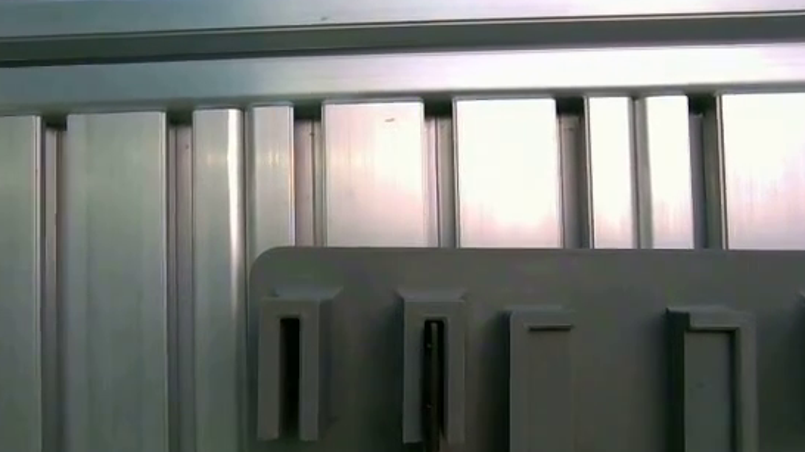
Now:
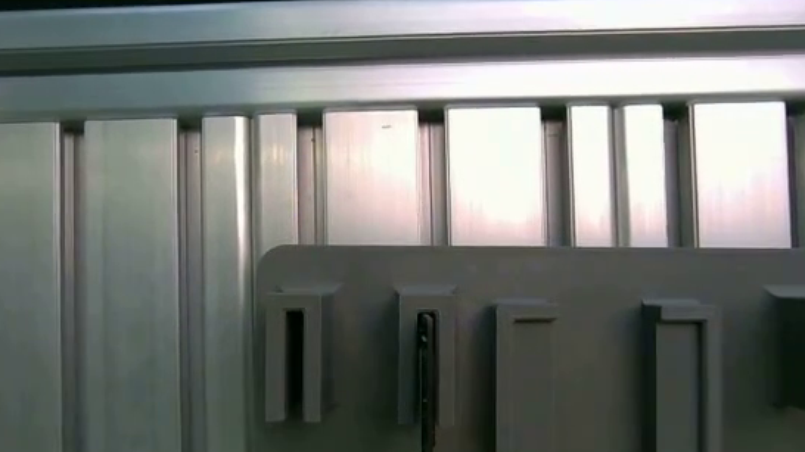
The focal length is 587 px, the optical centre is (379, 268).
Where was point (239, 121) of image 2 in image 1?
[232, 114]
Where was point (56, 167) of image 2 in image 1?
[37, 163]
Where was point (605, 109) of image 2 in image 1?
[625, 101]
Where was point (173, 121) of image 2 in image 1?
[161, 115]
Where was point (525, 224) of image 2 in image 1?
[539, 224]
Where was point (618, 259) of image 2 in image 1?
[640, 262]
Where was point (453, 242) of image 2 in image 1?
[462, 243]
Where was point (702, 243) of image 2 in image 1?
[731, 245]
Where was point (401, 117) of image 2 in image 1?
[406, 109]
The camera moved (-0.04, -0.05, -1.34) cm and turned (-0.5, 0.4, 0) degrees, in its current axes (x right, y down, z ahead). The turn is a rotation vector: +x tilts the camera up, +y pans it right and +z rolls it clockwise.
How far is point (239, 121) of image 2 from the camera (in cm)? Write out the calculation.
Match in image 1: (232, 114)
Lens distortion: small
Without the rotation = (232, 114) rotated by (0.5, -0.4, 0) degrees = (227, 108)
Disparity in y = 108 - 121 = -13 px
Pixels from centre = 108 - 268 = -160 px
Depth = (focal length * move down - pixels from centre * move ahead) / disparity = (587 * (-0.05) - (-160) * (-1.34)) / (-13) = (-29.35 - 214.4) / (-13) = -243.75 / (-13) = 18.8 cm
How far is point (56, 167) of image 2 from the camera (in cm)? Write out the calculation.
Match in image 1: (37, 163)
Lens distortion: small
Without the rotation = (37, 163) rotated by (0.5, -0.4, 0) degrees = (31, 157)
Disparity in x = 31 - 56 = -25 px
Pixels from centre = 31 - 379 = -348 px
Depth = (focal length * move right - pixels from centre * move ahead) / disparity = (587 * (-0.04) - (-348) * (-1.34)) / (-25) = (-23.48 - 466.32) / (-25) = -489.8 / (-25) = 19.6 cm
